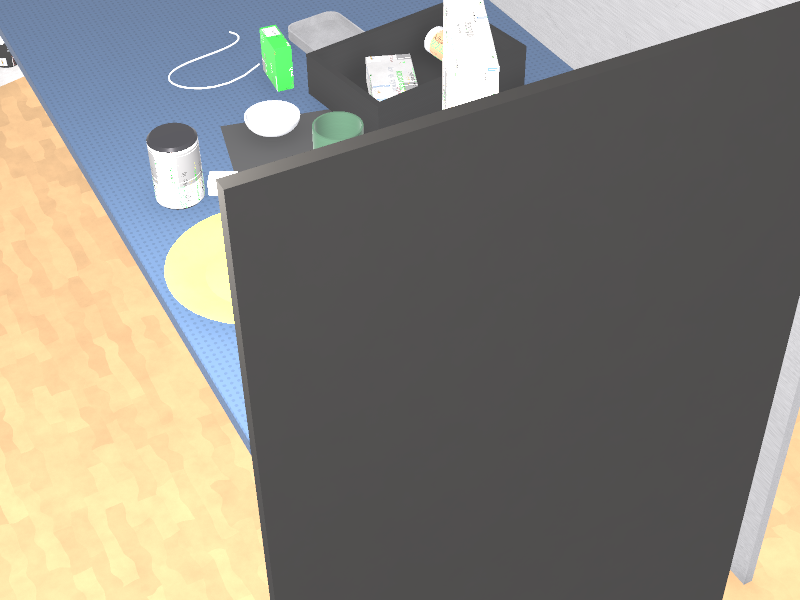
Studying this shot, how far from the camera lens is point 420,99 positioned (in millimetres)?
2033

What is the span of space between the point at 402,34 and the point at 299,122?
0.846 ft

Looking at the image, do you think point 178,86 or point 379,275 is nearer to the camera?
point 379,275

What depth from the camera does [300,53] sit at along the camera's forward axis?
225.6cm

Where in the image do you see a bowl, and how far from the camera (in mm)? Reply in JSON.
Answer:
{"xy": [272, 118], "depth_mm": 2093}

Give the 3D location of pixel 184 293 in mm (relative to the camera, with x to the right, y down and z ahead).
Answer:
(-292, -9, 1752)

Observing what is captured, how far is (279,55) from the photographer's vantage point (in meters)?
2.120

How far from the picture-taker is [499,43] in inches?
84.94

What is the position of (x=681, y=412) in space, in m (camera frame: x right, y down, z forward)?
(0.415, 0.166, 1.908)

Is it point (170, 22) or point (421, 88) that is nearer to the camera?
point (421, 88)

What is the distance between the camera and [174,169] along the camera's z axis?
1.868 m

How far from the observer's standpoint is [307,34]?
2.299m

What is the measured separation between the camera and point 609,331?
1.702 meters

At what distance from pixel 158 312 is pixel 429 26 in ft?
3.823

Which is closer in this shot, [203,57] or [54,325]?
[203,57]

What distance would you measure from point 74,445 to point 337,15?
109.4cm

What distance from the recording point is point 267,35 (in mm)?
2143

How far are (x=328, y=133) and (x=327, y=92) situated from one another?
0.192 metres
